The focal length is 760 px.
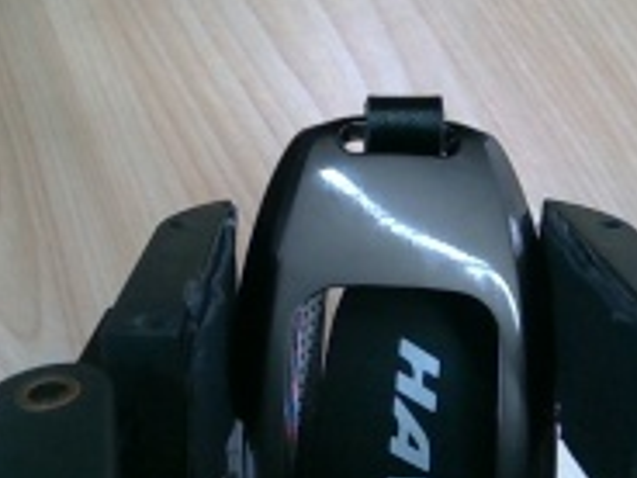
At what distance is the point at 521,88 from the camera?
215 millimetres

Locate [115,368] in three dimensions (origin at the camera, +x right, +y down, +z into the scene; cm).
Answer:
(-1.9, 1.2, 7.1)

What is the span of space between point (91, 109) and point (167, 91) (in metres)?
0.02

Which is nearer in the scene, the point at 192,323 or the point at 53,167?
the point at 192,323

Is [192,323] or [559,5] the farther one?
[559,5]

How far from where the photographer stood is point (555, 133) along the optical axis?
0.21 meters

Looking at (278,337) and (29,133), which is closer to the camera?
(278,337)

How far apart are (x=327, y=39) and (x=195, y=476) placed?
170 millimetres

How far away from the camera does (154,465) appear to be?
7.4 centimetres

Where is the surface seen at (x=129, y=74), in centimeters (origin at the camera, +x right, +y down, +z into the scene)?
(-5.7, -4.9, 22.5)

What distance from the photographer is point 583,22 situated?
0.22 metres

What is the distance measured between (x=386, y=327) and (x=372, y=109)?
0.094 ft

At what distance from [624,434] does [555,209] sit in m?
0.03

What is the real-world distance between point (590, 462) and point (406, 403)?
0.02 metres

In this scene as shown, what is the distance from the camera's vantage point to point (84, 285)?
21.0 cm

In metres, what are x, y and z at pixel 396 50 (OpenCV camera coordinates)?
(0.023, -0.056, 0.221)

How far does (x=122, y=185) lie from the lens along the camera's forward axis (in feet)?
0.71

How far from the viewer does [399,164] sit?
0.307ft

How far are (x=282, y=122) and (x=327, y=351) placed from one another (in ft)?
0.46

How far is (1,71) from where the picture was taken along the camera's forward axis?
0.750ft

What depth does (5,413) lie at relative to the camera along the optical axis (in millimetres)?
65
